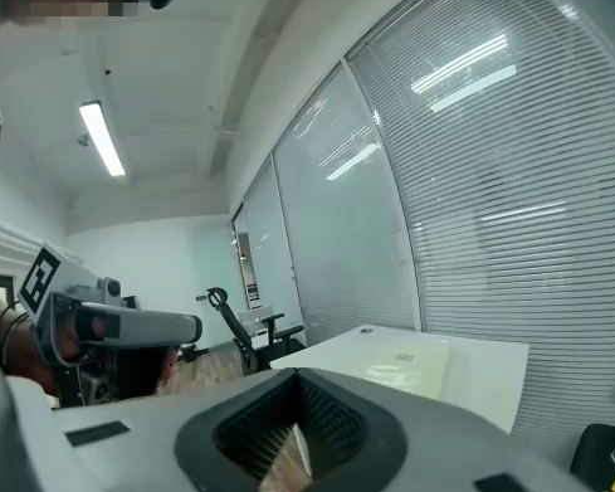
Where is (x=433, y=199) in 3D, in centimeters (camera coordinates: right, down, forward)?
(50.6, -19.8, 69.2)

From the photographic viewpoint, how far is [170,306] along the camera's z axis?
2.564 metres

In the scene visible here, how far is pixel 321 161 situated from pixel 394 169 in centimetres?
54.8

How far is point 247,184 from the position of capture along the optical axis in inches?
93.43

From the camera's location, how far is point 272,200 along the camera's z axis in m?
1.856

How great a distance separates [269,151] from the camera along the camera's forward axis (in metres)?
1.787

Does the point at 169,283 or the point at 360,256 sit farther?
the point at 169,283

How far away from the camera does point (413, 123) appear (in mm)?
710

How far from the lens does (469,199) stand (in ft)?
1.871

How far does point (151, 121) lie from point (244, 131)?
1.287m

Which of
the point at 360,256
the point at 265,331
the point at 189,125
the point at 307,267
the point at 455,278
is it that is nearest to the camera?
the point at 455,278

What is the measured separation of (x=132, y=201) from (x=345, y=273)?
3699mm

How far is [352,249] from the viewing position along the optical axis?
1.075 metres

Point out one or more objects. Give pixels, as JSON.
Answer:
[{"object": "counter", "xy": [489, 368]}]

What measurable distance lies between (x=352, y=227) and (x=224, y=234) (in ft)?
9.203

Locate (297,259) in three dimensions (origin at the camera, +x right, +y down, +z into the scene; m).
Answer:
(-0.084, 0.115, 1.576)

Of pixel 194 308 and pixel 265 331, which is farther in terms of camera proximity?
pixel 194 308

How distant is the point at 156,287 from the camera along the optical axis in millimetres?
2529
